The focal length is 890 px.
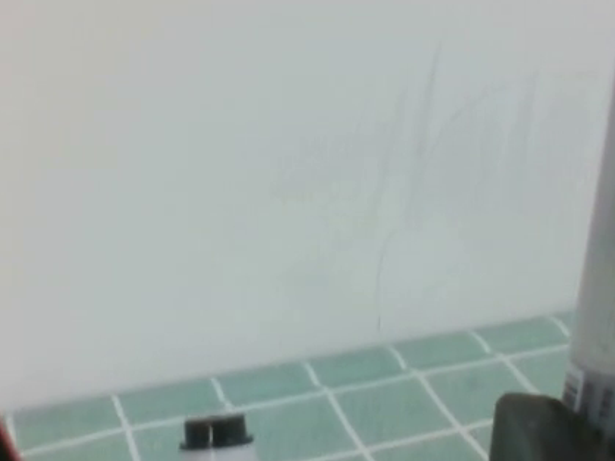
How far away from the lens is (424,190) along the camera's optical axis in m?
0.496

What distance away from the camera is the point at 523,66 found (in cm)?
48.6

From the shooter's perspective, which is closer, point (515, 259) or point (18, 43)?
point (18, 43)

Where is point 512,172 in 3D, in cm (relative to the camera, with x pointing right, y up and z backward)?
(11.5, 3.2, -51.3)

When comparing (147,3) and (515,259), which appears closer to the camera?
(147,3)

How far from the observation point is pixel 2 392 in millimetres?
445

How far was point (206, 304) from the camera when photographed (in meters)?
0.473

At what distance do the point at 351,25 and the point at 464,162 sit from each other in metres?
0.107

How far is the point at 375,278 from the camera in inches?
20.00

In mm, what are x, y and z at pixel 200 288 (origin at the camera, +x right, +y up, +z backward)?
(-57, -31, -468)

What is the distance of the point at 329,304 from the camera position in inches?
19.80

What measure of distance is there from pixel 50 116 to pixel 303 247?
0.499 feet

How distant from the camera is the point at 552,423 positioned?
0.103 metres

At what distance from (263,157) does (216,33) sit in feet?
0.223

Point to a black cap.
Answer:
(217, 432)

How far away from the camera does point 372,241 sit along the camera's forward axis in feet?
1.630

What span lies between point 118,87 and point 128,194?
0.053 meters
